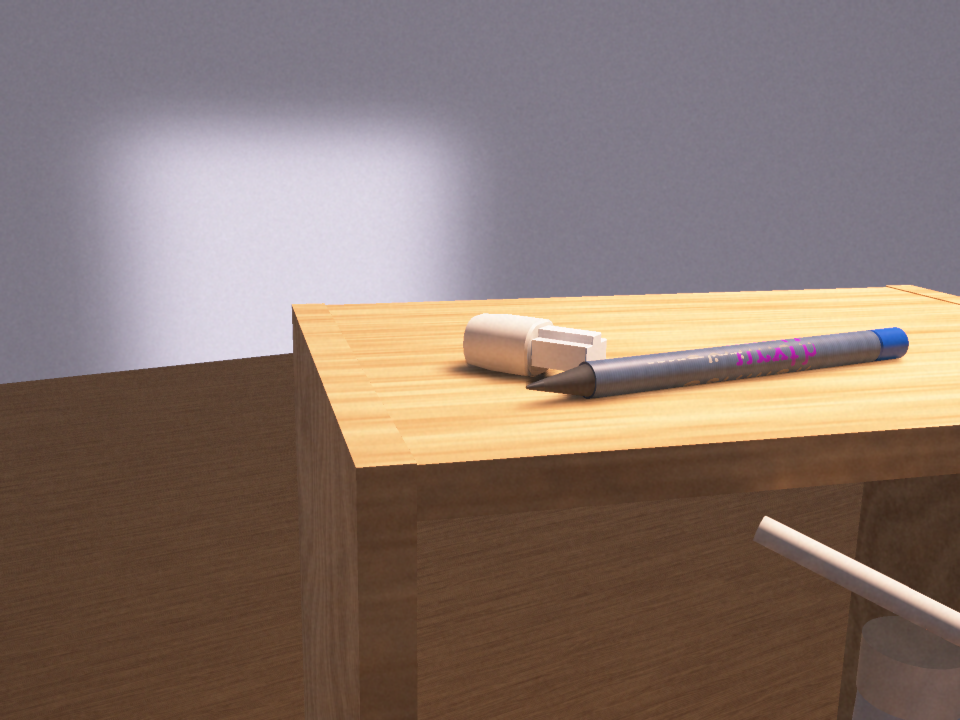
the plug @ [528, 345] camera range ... 9.3 inches
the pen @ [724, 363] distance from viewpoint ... 9.3 inches
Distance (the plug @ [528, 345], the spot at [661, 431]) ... 1.9 inches
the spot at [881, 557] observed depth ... 15.9 inches
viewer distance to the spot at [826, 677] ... 82.3 inches
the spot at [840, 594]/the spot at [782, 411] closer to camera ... The spot at [782, 411]
